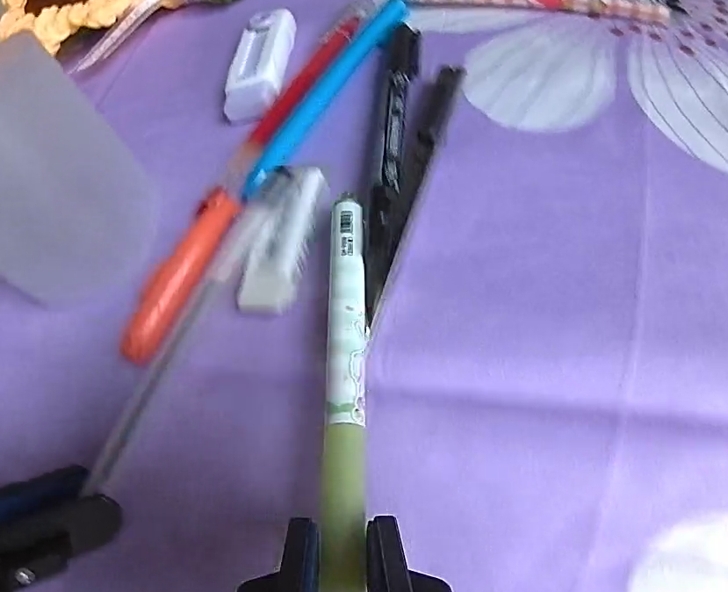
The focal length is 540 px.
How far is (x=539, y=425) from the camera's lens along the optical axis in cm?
13.5

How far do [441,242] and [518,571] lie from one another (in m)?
0.101

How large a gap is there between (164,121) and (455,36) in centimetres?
14.5

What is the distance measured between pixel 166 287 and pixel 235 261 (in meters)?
0.026

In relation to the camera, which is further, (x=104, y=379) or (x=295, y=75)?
(x=295, y=75)

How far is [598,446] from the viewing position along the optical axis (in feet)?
0.419

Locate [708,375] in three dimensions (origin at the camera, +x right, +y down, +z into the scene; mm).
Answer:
(96, 18, 128)

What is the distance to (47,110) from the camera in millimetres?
151

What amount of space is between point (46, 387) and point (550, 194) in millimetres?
201

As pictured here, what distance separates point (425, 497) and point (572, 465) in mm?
40

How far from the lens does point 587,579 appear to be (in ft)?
0.368

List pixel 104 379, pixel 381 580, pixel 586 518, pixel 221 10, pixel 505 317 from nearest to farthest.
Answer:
1. pixel 381 580
2. pixel 586 518
3. pixel 505 317
4. pixel 104 379
5. pixel 221 10

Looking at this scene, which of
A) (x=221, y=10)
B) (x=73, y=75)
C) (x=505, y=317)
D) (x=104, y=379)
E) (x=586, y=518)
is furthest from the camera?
(x=73, y=75)

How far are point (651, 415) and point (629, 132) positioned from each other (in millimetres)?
107

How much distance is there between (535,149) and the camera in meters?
0.182

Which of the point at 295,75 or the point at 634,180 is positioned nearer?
the point at 634,180

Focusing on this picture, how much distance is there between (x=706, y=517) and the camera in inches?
4.34

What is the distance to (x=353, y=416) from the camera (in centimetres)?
13.4

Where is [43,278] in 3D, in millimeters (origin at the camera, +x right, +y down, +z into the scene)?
(-125, -11, 187)

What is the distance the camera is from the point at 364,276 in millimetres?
163

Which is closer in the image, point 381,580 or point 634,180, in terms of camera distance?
point 381,580

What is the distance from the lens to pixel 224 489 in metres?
0.149

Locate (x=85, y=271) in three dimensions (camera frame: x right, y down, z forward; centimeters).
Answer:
(-10.7, -1.3, 19.1)
